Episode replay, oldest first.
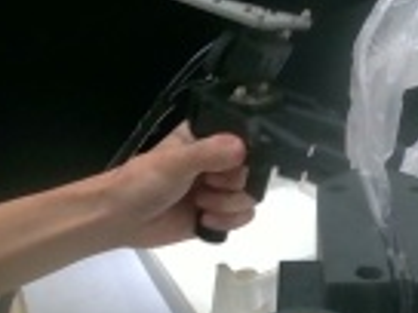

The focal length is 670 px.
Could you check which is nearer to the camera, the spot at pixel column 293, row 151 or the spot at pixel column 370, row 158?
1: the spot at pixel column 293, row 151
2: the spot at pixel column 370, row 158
2
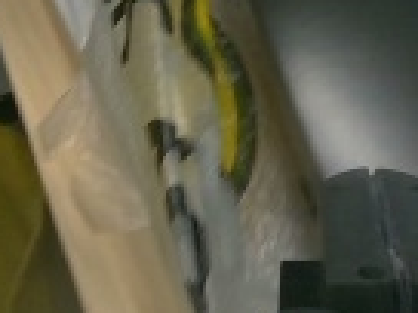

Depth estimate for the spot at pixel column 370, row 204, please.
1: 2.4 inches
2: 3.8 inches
2
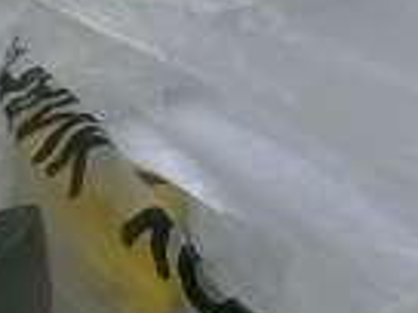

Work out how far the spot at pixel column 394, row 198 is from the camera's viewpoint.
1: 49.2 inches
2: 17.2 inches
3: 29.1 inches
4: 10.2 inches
4
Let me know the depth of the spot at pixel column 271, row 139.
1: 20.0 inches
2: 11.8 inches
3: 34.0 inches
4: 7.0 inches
2
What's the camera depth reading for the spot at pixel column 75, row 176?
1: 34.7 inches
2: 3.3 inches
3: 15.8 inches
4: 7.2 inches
4
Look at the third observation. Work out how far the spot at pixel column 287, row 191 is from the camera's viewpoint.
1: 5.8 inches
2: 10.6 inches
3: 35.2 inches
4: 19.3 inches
2
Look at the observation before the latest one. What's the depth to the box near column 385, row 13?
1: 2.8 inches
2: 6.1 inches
2
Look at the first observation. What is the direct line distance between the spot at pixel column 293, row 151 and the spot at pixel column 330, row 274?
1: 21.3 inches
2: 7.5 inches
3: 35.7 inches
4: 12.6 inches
4
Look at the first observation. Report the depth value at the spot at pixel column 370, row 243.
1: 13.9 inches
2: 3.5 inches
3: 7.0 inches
2
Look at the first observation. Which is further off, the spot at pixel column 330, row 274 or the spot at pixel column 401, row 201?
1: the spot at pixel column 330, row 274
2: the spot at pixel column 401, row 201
2
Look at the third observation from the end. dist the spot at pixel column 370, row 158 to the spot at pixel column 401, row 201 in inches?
0.8 inches
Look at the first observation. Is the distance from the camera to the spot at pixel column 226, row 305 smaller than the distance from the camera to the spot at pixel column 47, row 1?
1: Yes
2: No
1
